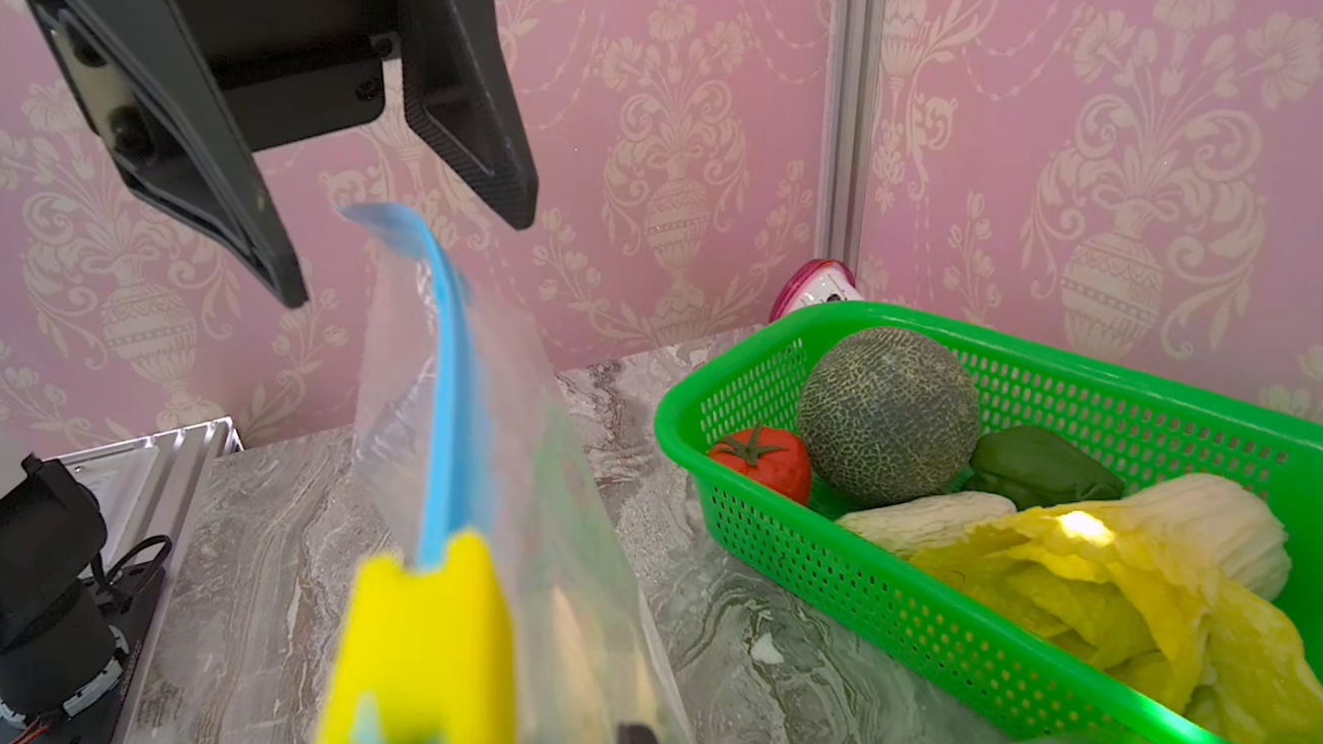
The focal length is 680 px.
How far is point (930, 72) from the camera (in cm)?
65.7
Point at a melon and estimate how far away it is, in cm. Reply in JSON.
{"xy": [892, 409], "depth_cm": 44.1}
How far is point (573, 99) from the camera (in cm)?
68.3
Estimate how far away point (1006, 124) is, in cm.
58.8
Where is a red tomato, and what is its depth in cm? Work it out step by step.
Location: (764, 455)
Edges: (728, 434), (812, 476)
Apparent size = sqrt((812 - 728)^2 + (476 - 434)^2) = 94 px
Physical size: about 6.4 cm
Distance = focal length * physical size / apparent size = 680 * 6.4 / 94 = 46.3 cm
